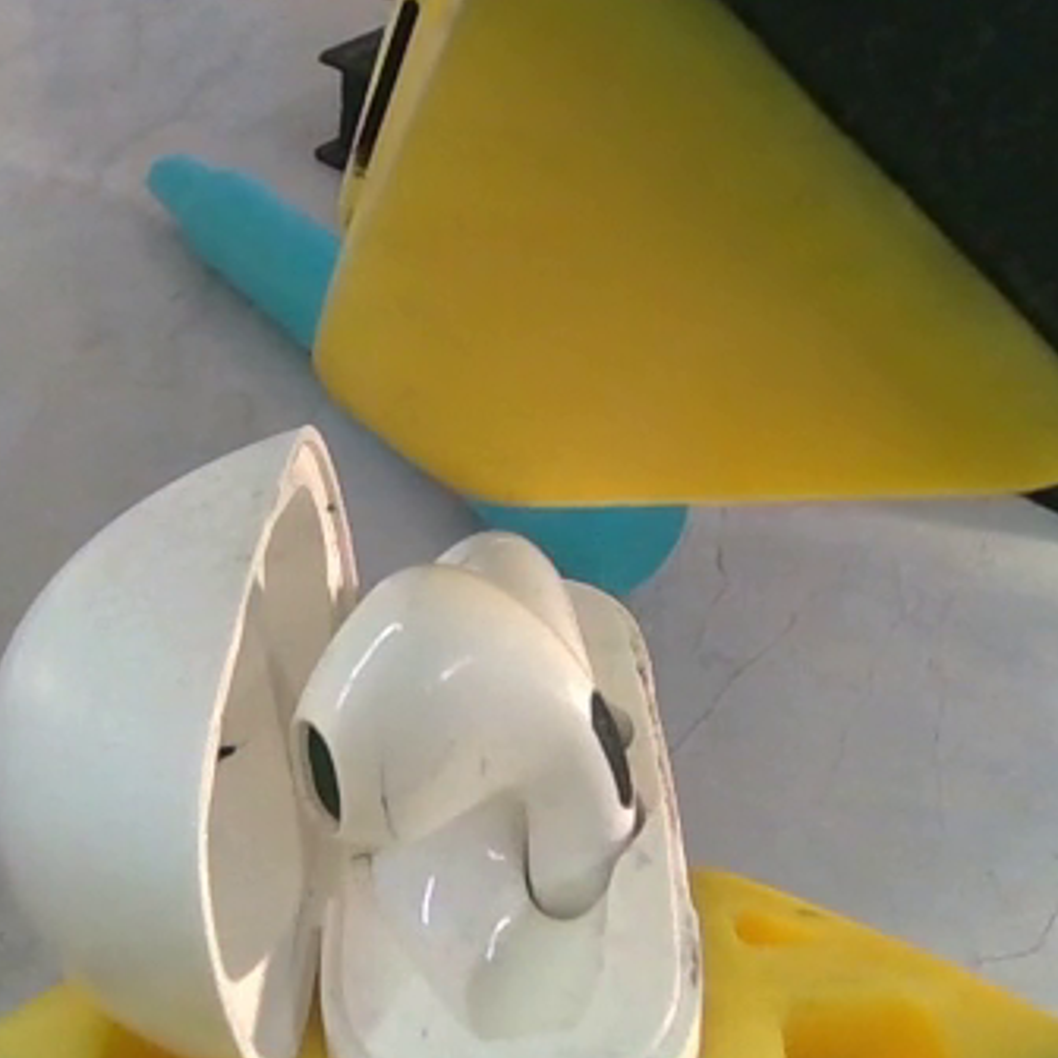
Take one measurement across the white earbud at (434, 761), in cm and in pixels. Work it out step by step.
Actual size ≈ 1.6 cm
Edges: (320, 806), (599, 697)
Size in pixels = √((599 − 320)² + (806 − 697)²) = 300 px
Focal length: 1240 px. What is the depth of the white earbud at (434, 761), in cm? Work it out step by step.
Distance = focal length × actual size / size in pixels = 1240 × 1.6 / 300 = 6.6 cm
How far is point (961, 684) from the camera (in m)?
0.330
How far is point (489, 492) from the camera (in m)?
0.072
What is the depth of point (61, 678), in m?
0.061
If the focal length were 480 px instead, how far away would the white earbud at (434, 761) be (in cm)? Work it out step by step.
Distance = focal length × actual size / size in pixels = 480 × 1.6 / 300 = 2.6 cm
